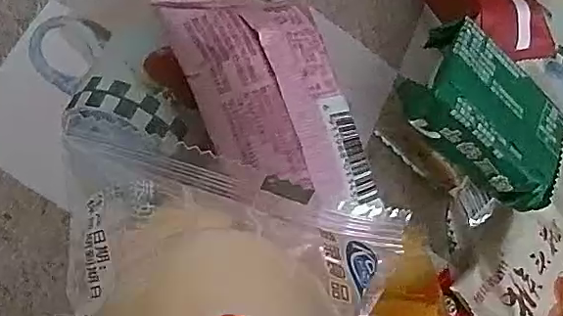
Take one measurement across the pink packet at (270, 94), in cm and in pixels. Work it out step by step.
Actual span ≈ 4.6 cm
Edges: (203, 121), (332, 70)
Span in the image = √((332 - 203)² + (121 - 70)²) = 139 px
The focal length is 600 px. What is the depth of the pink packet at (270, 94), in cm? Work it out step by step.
Depth = focal length × actual span / span in the image = 600 × 4.6 / 139 = 19.9 cm
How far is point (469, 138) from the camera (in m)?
0.201
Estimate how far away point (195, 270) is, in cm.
10.0
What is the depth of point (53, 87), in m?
0.200
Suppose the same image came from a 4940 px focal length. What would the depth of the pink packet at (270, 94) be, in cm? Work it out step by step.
Depth = focal length × actual span / span in the image = 4940 × 4.6 / 139 = 163.5 cm
